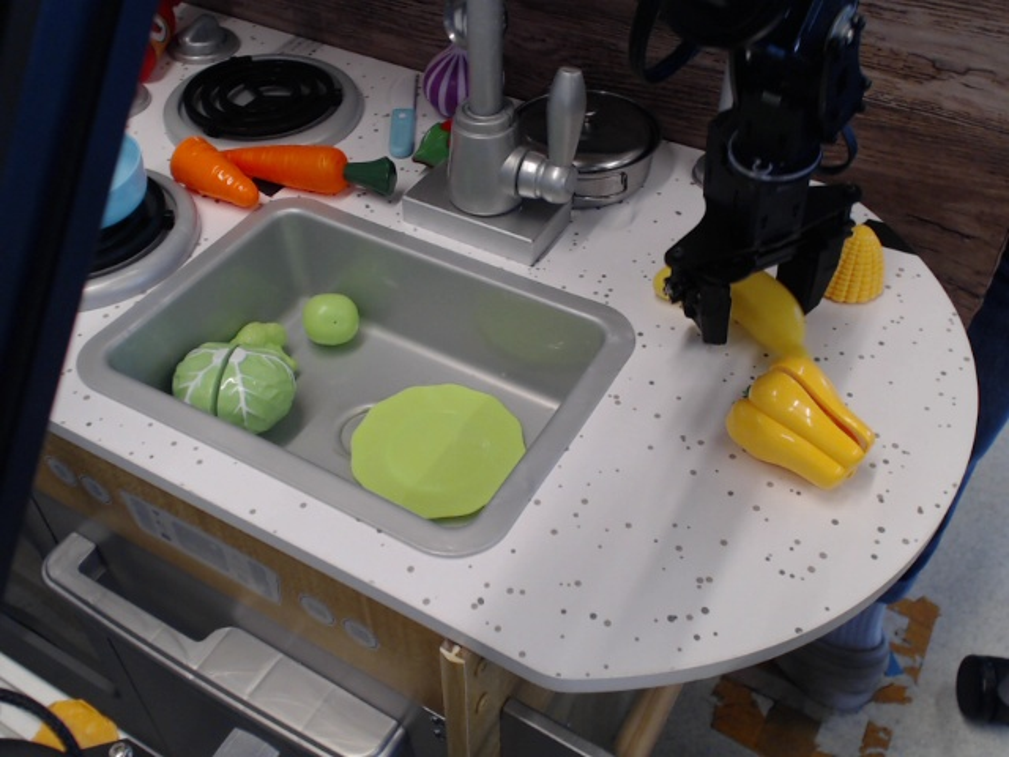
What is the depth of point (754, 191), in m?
0.42
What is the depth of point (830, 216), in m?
0.46
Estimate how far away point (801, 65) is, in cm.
35.5
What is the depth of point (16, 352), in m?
0.15
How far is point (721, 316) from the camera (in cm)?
47.3
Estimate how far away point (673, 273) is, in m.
0.46
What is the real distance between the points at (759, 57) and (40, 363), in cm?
33.7
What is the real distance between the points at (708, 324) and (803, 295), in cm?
6.2
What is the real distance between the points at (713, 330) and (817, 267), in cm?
5.9
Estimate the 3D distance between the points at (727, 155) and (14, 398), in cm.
34.8
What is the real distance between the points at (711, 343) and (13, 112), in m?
0.40
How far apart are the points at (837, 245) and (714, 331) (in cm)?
7.2
